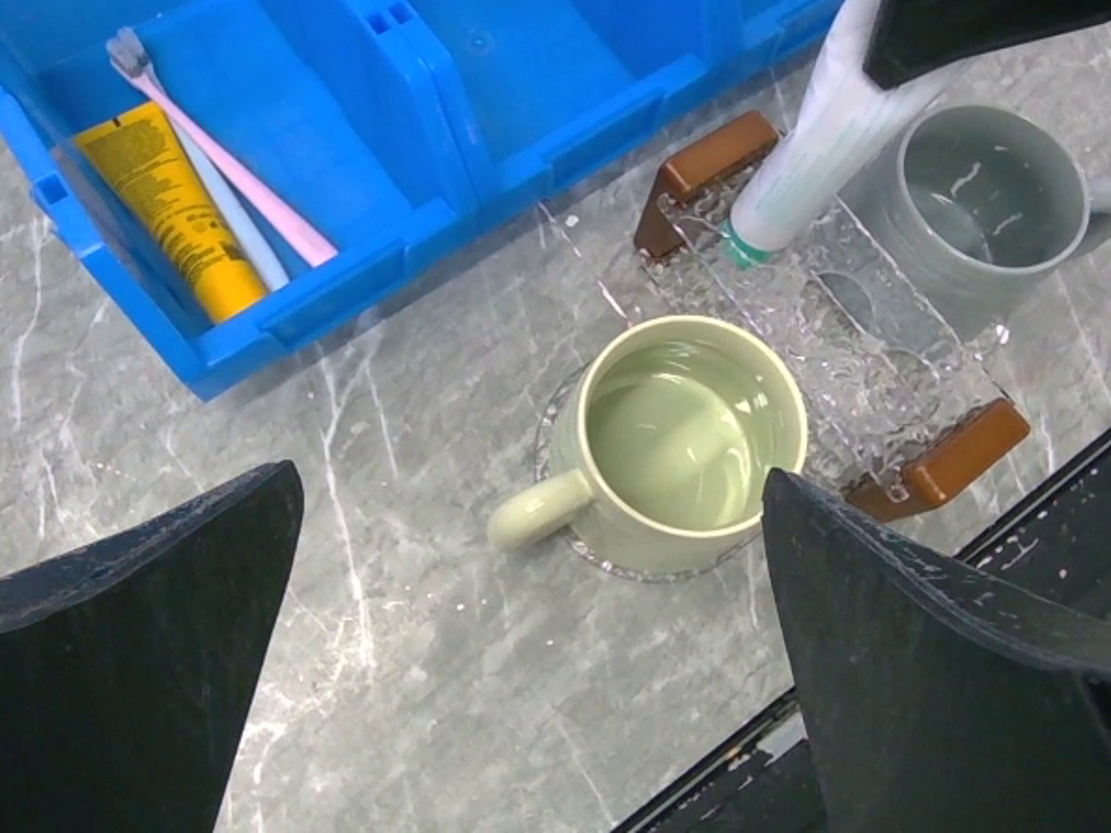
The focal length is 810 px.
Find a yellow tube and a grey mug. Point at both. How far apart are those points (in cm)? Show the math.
Yellow tube: at (131, 150), depth ≈ 41.0 cm
Grey mug: at (973, 198), depth ≈ 43.3 cm
Offset across the image ≈ 44.3 cm
Depth offset = 43.3 − 41.0 = 2.3 cm
Distance = √(offset across the image² + depth offset²) = √(44.3² + 2.3²) = 44.4 cm
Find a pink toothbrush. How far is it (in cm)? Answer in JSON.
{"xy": [131, 62], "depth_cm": 41.5}
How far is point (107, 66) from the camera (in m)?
0.437
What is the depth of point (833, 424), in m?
0.347
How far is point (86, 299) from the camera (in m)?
0.400
